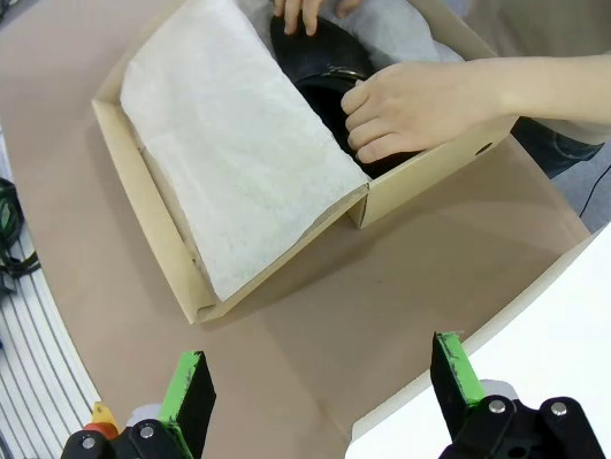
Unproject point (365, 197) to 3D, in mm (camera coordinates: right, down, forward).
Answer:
(53, -29, 365)

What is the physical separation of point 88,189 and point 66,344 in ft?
0.85

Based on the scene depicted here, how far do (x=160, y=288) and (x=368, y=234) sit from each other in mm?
242

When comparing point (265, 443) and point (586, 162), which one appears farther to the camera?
point (586, 162)

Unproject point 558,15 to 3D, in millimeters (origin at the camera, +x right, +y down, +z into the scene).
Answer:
(307, -267, 396)

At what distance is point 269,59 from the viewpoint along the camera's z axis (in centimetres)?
38.7

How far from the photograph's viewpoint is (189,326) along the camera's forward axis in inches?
17.10

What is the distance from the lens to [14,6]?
76.55 inches

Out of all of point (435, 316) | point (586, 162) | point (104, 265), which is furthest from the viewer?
point (586, 162)

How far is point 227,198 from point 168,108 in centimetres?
14.3

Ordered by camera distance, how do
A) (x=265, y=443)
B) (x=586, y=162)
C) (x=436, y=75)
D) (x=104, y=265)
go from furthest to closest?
(x=586, y=162), (x=104, y=265), (x=265, y=443), (x=436, y=75)

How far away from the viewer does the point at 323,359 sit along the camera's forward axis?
415 mm

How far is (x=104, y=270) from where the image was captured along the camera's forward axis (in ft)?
1.51

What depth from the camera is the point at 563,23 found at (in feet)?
1.31

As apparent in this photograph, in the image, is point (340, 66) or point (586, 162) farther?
point (586, 162)

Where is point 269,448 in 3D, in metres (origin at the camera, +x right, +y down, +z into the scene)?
(-0.039, 0.226, 0.389)

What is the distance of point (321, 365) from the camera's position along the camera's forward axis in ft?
1.36

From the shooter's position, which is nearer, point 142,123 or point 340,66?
point 340,66

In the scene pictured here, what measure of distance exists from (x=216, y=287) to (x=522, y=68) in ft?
1.18

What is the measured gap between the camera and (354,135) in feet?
1.16

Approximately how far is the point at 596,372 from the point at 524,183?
24.7 cm

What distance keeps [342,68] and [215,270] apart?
249mm

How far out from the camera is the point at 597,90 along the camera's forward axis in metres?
0.28
